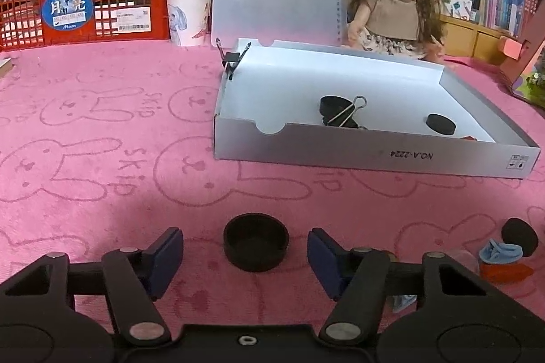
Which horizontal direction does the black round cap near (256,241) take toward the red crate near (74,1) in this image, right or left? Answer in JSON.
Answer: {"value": "left"}
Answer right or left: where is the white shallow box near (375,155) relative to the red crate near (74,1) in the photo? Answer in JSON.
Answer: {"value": "right"}
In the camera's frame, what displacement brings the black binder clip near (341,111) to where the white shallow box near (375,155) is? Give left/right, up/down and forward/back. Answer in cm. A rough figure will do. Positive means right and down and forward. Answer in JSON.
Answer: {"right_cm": 1, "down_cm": 4, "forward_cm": -6}
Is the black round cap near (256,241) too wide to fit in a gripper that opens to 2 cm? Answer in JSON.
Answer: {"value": true}
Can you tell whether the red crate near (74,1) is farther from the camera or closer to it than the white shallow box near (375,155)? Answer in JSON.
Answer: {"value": "farther"}
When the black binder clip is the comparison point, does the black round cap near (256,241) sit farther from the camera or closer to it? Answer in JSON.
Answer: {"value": "closer"}
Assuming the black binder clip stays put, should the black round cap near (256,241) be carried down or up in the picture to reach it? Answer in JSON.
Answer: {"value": "up"}
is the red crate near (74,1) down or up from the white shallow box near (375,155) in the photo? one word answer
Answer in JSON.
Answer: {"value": "up"}
